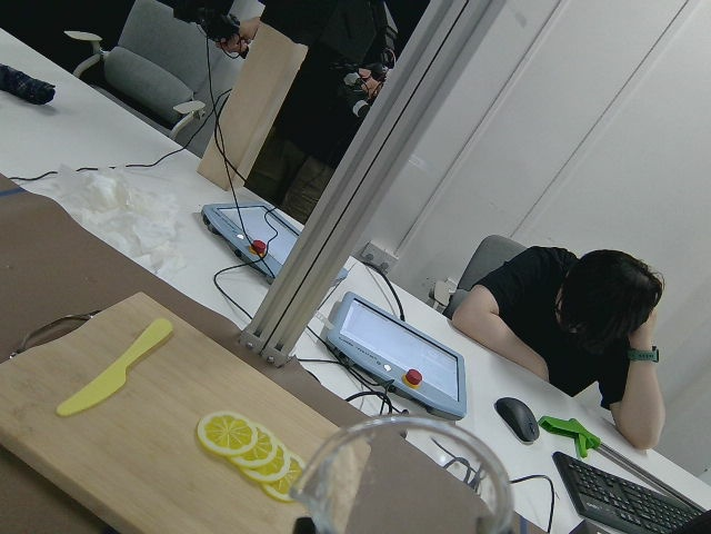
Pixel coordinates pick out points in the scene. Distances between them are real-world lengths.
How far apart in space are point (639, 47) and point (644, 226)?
766 millimetres

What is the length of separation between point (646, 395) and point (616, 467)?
0.20m

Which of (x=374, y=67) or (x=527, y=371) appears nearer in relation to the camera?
(x=374, y=67)

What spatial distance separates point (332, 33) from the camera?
1.12m

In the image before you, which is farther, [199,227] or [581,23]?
[581,23]

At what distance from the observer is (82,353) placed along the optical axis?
0.51 metres

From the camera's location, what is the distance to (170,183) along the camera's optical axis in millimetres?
1180

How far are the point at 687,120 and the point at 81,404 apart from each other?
246.8 centimetres

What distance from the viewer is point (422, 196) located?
98.91 inches

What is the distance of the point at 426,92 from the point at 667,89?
2106 mm

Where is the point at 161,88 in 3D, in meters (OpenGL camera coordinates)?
(-0.865, 0.783, -2.275)

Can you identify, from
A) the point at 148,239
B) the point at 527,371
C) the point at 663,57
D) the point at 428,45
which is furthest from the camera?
the point at 663,57

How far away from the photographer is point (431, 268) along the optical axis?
8.641ft

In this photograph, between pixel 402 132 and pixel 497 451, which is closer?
pixel 402 132

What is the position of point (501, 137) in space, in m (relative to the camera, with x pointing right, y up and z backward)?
(0.659, 0.581, -2.340)

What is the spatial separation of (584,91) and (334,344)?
1.86m

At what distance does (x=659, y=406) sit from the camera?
49.00 inches

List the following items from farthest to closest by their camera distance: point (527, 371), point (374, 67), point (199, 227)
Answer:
point (527, 371), point (374, 67), point (199, 227)

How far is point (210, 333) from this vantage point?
0.64 meters

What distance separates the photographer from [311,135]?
1.57 meters

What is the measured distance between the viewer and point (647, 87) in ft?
7.04

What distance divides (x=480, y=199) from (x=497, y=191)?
8.4 centimetres

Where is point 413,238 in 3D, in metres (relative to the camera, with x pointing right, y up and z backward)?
(0.288, 0.134, -2.596)
